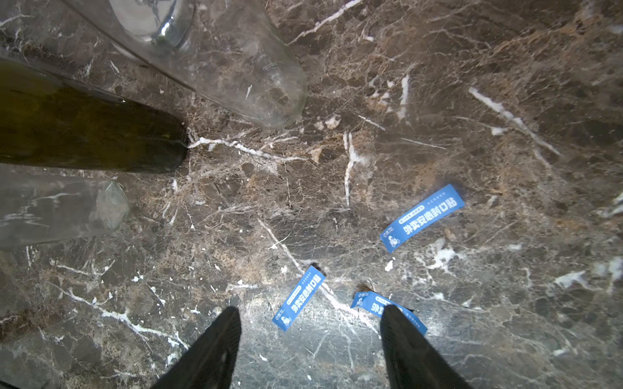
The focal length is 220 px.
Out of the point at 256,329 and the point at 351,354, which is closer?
the point at 351,354

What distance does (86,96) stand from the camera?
0.19 metres

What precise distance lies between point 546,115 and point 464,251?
0.398ft

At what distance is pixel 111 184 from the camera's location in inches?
12.95

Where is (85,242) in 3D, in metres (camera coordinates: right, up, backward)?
(-0.363, -0.074, -0.350)

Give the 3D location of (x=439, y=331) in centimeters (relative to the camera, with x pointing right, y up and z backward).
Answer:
(11.9, -11.9, -20.2)

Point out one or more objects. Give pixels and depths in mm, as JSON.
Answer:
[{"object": "marble table", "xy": [472, 85], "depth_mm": 191}]

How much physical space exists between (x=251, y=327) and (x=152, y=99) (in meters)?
0.31

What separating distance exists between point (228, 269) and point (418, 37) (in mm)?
308

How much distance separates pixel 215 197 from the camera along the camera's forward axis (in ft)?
0.90

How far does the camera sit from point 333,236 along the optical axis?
230mm

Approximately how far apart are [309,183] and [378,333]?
0.16 meters

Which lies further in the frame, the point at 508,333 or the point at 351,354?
the point at 351,354

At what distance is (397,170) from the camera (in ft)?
0.69

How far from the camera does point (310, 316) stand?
239 millimetres

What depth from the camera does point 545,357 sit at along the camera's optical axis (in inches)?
7.04

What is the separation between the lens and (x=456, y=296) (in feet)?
0.65
